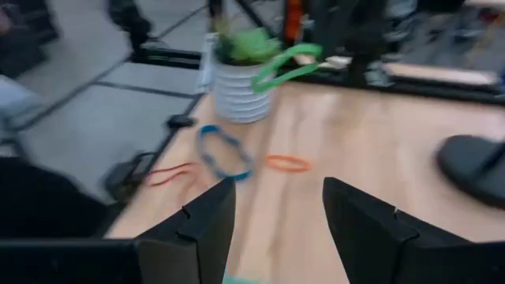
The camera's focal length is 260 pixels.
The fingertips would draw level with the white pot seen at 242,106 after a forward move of 39.9 cm.
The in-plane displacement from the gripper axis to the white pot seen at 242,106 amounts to 3.3 cm to the left and 5.1 cm down.
